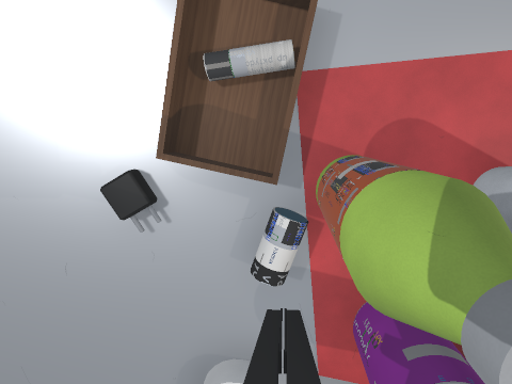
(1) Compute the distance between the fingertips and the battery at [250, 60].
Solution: 182mm.
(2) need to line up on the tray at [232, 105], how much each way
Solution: 45mm to the left, 124mm up.
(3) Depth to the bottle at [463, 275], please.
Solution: 78mm.
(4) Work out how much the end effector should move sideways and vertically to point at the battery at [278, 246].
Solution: 4mm to the left, 7mm up.
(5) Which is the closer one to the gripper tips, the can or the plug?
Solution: The can.
